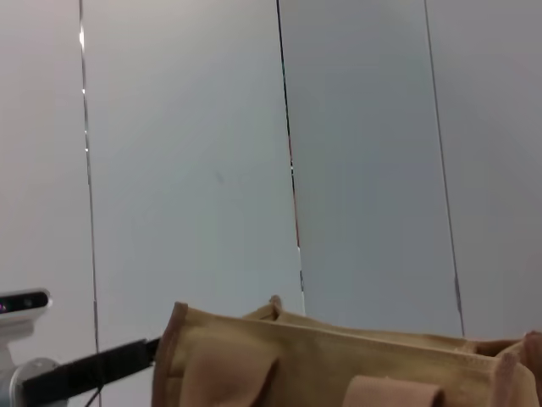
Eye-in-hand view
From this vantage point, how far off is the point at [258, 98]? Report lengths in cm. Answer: about 101.9 cm
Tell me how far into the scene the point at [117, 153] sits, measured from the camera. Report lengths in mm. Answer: about 887 mm
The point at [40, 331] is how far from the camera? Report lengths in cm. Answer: about 81.8 cm
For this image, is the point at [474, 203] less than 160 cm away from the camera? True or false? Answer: true
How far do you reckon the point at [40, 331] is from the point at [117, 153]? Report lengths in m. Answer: about 0.314 m
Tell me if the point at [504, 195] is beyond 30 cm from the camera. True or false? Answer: true
